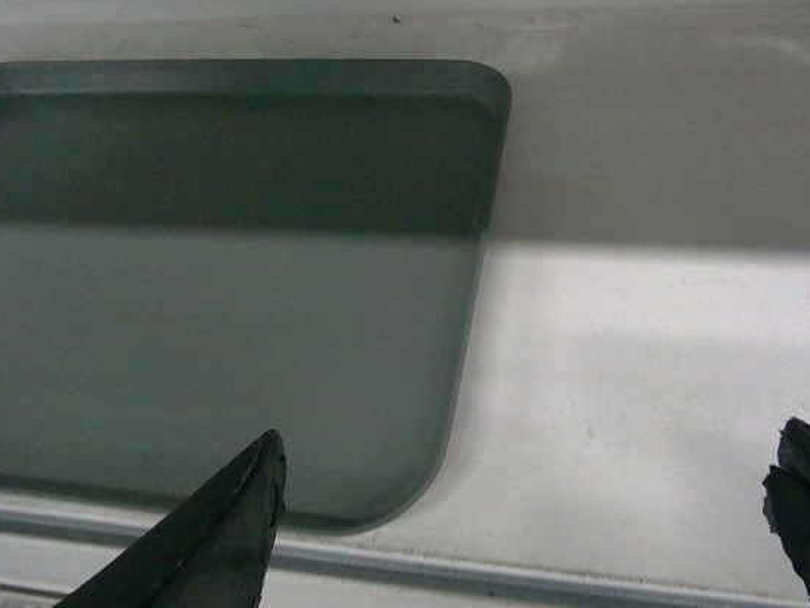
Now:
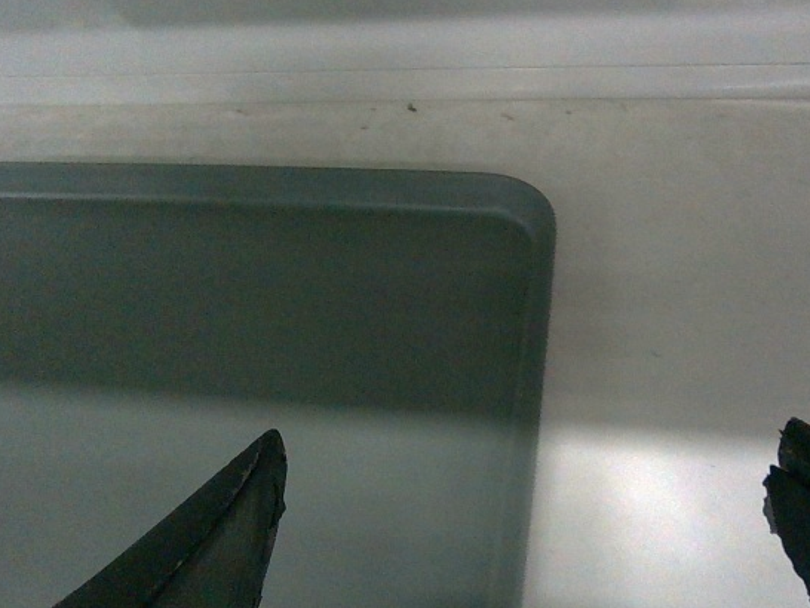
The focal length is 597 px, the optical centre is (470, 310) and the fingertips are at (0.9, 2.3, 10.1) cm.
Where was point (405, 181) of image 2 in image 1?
[386, 70]
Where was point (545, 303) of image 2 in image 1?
[498, 156]
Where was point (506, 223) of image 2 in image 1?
[471, 102]
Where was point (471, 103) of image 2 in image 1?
[447, 15]
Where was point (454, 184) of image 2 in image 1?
[428, 71]
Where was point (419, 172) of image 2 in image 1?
[398, 61]
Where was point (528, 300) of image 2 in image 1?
[485, 157]
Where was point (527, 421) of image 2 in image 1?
[478, 238]
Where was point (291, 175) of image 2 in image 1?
[286, 66]
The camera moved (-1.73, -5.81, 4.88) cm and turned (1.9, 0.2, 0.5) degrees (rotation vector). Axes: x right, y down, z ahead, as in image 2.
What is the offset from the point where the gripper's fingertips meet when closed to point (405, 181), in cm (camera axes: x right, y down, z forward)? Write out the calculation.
In image 1: (386, 70)
Lens distortion: small
Without the rotation = (386, 70) rotated by (-1.9, -0.2, -0.5) degrees = (383, 93)
Parallax in y = 93 − 181 = -88 px
Pixels from centre = 93 − 310 = -217 px
Depth = (focal length × move down − pixels from centre × move ahead) / parallax = (597 × (-5.81) − (-217) × 4.88) / (-88) = (-3468.57 − (-1058.96)) / (-88) = -2409.61 / (-88) = 27.4 cm
Right of the camera = (x − centre x) × depth / focal length = (405 − 470) × 27.4 / 597 = -3.0 cm
Down from the camera = (y − centre y) × depth / focal length = (181 − 310) × 27.4 / 597 = -5.9 cm
From the fingertips = (right, down, depth) − fingertips = (-3.0, -5.9, 27.4) − (0.9, 2.3, 10.1) = (-3.9, -8.2, 17.3) cm
Is that point where the fingertips would close? no
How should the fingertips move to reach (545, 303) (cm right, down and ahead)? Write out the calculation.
In image 1: (498, 156)
Lens distortion: small
Without the rotation = (498, 156) rotated by (-1.9, -0.2, -0.5) degrees = (494, 177)
Parallax in y = 177 − 303 = -126 px
Pixels from centre = 177 − 310 = -133 px
Depth = (focal length × move down − pixels from centre × move ahead) / parallax = (597 × (-5.81) − (-133) × 4.88) / (-126) = (-3468.57 − (-649.04)) / (-126) = -2819.53 / (-126) = 22.4 cm
Right of the camera = (x − centre x) × depth / focal length = (545 − 470) × 22.4 / 597 = 2.8 cm
Down from the camera = (y − centre y) × depth / focal length = (303 − 310) × 22.4 / 597 = -0.3 cm
From the fingertips = (right, down, depth) − fingertips = (2.8, -0.3, 22.4) − (0.9, 2.3, 10.1) = (1.9, -2.6, 12.3) cm
Is that point where the fingertips would close? no
